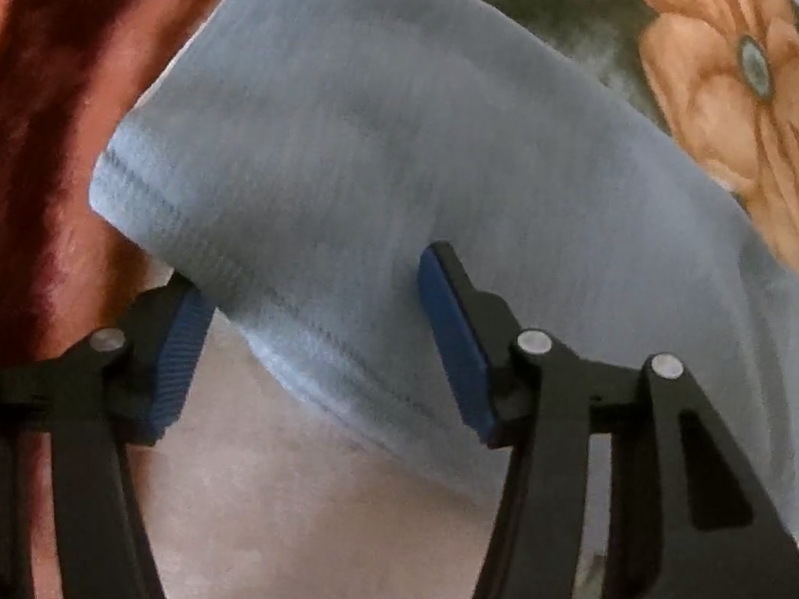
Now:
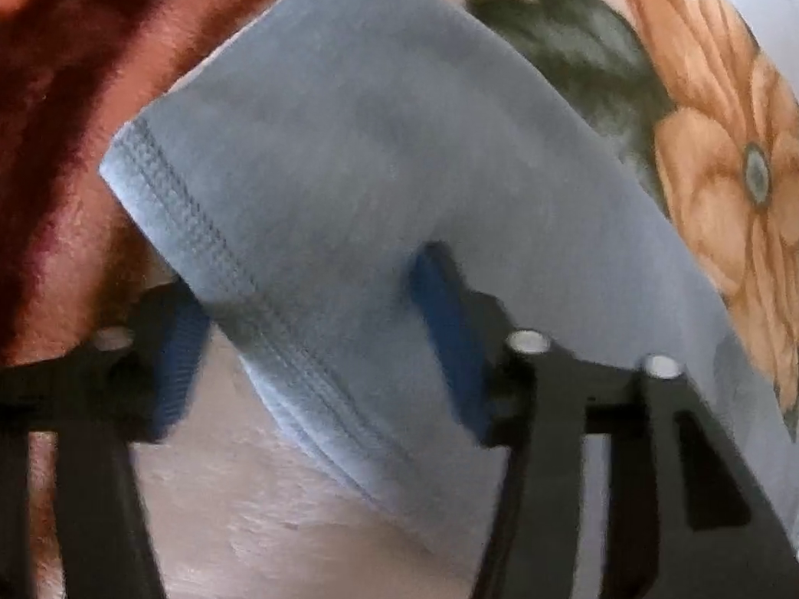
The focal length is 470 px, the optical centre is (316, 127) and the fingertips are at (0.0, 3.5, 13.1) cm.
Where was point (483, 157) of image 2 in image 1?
[455, 114]
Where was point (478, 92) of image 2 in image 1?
[440, 48]
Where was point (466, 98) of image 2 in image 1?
[428, 57]
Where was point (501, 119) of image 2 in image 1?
[468, 70]
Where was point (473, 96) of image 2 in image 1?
[435, 54]
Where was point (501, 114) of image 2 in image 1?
[468, 66]
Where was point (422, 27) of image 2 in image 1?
out of view
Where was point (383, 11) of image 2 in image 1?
out of view
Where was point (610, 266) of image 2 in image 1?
[601, 194]
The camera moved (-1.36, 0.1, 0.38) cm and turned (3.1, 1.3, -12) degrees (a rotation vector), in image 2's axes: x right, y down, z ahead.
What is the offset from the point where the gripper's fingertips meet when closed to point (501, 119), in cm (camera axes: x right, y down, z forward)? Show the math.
Match in image 1: (468, 70)
Lens distortion: too large to triangulate
Depth by eye ~ 14.5 cm
Right of the camera ~ 6.0 cm
Down from the camera ~ -0.3 cm
Offset = (right, down, depth) - fingertips = (6.0, -0.3, 14.5) - (0.0, 3.5, 13.1) = (6.0, -3.8, 1.4) cm
Would closing now pinch that exact spot? no
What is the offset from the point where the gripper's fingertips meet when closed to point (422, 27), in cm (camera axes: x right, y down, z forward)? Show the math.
Match in image 1: out of view, so can't triangulate
Depth by eye ~ 14.8 cm
Right of the camera ~ 3.4 cm
Down from the camera ~ -3.3 cm
Offset = (right, down, depth) - fingertips = (3.4, -3.3, 14.8) - (0.0, 3.5, 13.1) = (3.4, -6.8, 1.7) cm
Would closing now pinch that exact spot? no
